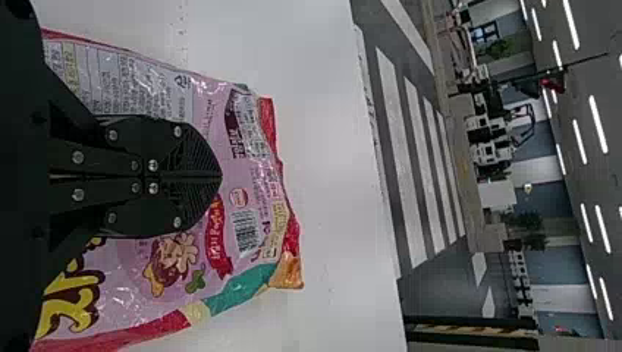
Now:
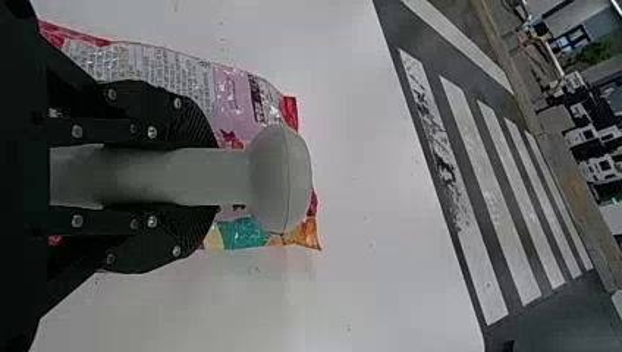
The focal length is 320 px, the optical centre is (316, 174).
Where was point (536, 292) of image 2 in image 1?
[423, 256]
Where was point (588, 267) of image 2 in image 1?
[462, 234]
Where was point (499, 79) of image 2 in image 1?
[425, 59]
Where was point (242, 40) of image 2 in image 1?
[210, 31]
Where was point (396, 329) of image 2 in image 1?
out of view
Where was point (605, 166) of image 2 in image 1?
[488, 151]
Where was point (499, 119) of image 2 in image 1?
[419, 97]
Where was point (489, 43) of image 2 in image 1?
[422, 19]
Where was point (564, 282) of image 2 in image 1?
[443, 247]
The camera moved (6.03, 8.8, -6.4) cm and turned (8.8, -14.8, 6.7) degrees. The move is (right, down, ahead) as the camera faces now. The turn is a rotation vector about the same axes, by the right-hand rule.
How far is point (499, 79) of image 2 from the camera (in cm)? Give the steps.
In image 1: (425, 59)
Lens distortion: small
Without the rotation = (425, 59) rotated by (-8.8, 14.8, -6.7) degrees = (507, 84)
Shift in x = 507 - 499 = 8 px, too small to triangulate
Estimated depth ~ 540.8 cm
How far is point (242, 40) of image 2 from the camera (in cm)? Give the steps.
In image 1: (210, 31)
Lens distortion: small
Without the rotation = (210, 31) rotated by (-8.8, 14.8, -6.7) degrees = (288, 100)
Shift in y = 100 - 40 = 60 px
Pixels from centre = 100 - 174 = -74 px
Depth = (focal length * move down - pixels from centre * move ahead) / shift = (320 * 8.8 - (-74) * (-6.4)) / 60 = (2816 - 473.6) / 60 = 2342.4 / 60 = 39.0 cm
